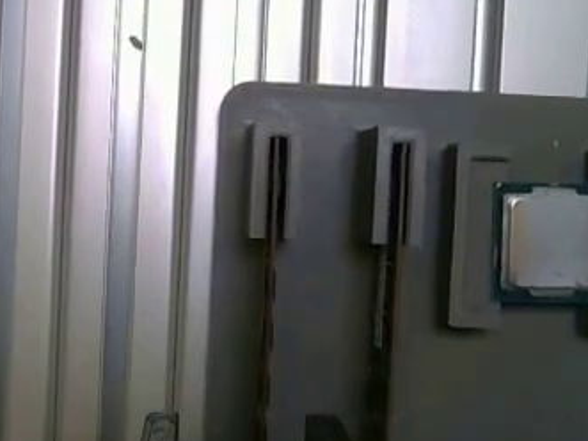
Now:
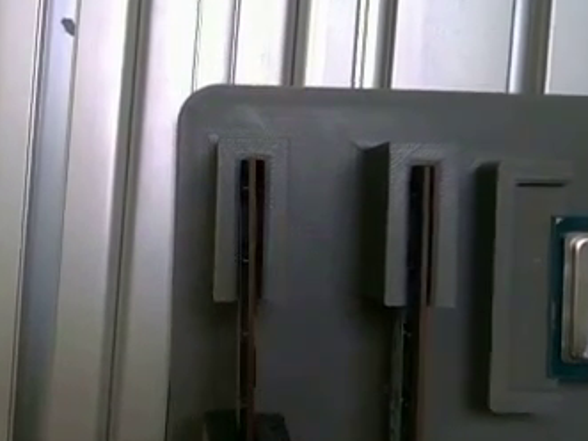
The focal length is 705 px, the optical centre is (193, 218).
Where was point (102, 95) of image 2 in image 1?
[161, 92]
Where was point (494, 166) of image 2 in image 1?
[456, 146]
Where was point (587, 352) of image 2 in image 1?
[519, 282]
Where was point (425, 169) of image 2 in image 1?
[403, 145]
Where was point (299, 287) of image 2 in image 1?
[310, 235]
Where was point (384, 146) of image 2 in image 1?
[374, 129]
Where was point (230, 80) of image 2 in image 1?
[258, 81]
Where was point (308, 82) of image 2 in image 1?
[317, 82]
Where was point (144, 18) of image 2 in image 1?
[193, 34]
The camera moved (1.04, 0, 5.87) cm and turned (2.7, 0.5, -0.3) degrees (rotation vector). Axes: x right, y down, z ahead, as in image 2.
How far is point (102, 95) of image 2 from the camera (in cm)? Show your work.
Same point in image 1: (161, 92)
Lens distortion: small
Corrected for the turn = (161, 92) rotated by (-2.7, -0.5, 0.3) degrees = (156, 126)
Disparity in x = 156 - 102 = 54 px
Pixels from centre = 156 - 193 = -37 px
Depth = (focal length · move right - pixels from centre · move ahead) / disparity = (705 · 1.04 - (-37) · 5.87) / 54 = (733.2 - (-217.19)) / 54 = 950.39 / 54 = 17.6 cm
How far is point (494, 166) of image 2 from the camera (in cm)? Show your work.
Same point in image 1: (456, 146)
Lens distortion: small
Corrected for the turn = (456, 146) rotated by (-2.7, -0.5, 0.3) degrees = (448, 181)
Disparity in x = 448 - 494 = -46 px
Pixels from centre = 448 - 193 = 255 px
Depth = (focal length · move right - pixels from centre · move ahead) / disparity = (705 · 1.04 - 255 · 5.87) / (-46) = (733.2 - 1496.85) / (-46) = -763.65 / (-46) = 16.6 cm
